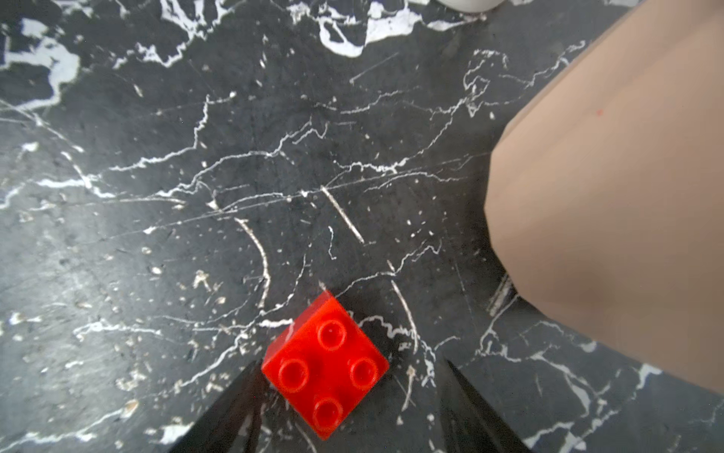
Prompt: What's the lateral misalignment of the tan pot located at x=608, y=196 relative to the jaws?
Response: right 0.065 m

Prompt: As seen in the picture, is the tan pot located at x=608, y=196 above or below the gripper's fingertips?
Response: above

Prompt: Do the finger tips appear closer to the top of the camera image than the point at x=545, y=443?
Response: yes

